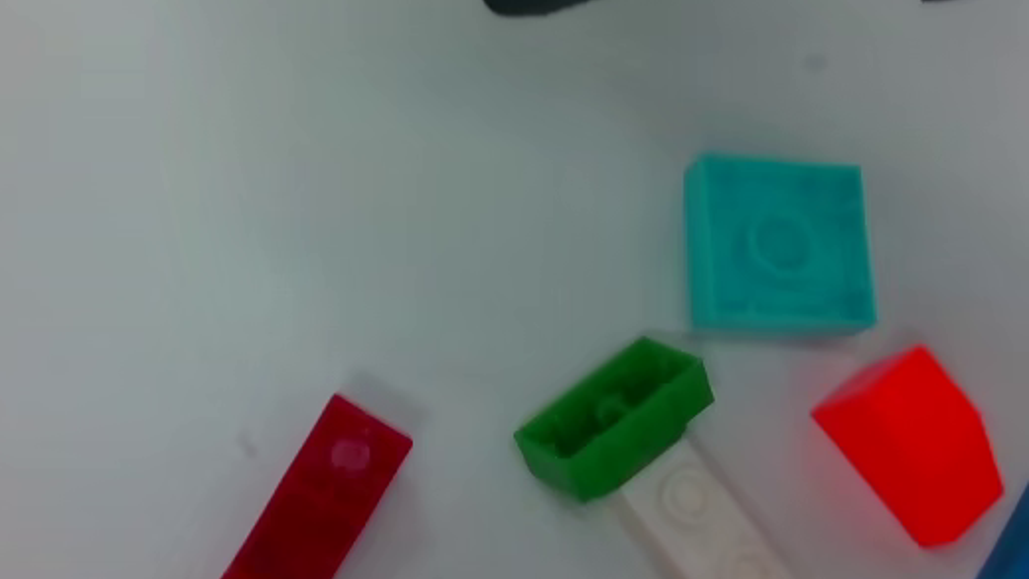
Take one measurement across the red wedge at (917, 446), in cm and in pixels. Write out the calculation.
Physical size ~ 2.3 cm
Edges: (870, 486), (972, 402)
Size in pixels = sqrt((972 - 870)**2 + (486 - 402)**2) = 132 px
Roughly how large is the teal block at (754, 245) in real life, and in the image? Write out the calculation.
Physical size ~ 3.3 cm
Edges: (686, 245), (868, 245)
Size in pixels = 868 - 686 = 182 px
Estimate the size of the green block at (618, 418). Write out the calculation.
Physical size ~ 3.4 cm
Edges: (540, 477), (698, 359)
Size in pixels = sqrt((698 - 540)**2 + (477 - 359)**2) = 197 px
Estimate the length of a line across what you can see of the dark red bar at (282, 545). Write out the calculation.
Physical size ~ 1.5 cm
Edges: (252, 527), (334, 576)
Size in pixels = sqrt((334 - 252)**2 + (576 - 527)**2) = 96 px
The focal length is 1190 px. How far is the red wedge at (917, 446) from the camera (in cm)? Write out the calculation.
Depth = focal length * physical size / size in pixels = 1190 * 2.3 / 132 = 20.7 cm
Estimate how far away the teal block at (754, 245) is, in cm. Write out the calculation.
Depth = focal length * physical size / size in pixels = 1190 * 3.3 / 182 = 21.6 cm
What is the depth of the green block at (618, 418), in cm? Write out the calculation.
Depth = focal length * physical size / size in pixels = 1190 * 3.4 / 197 = 20.5 cm
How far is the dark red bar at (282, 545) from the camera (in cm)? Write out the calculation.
Depth = focal length * physical size / size in pixels = 1190 * 1.5 / 96 = 18.6 cm
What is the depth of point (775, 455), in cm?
22.1
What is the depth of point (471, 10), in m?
0.238
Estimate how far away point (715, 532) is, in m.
0.205
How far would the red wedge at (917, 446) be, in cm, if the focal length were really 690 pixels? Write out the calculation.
Depth = focal length * physical size / size in pixels = 690 * 2.3 / 132 = 12.0 cm
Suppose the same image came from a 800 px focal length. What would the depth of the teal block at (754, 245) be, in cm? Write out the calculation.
Depth = focal length * physical size / size in pixels = 800 * 3.3 / 182 = 14.5 cm
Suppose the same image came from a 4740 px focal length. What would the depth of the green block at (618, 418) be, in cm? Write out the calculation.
Depth = focal length * physical size / size in pixels = 4740 * 3.4 / 197 = 81.8 cm
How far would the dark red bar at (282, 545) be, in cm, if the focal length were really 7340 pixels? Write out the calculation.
Depth = focal length * physical size / size in pixels = 7340 * 1.5 / 96 = 114.7 cm
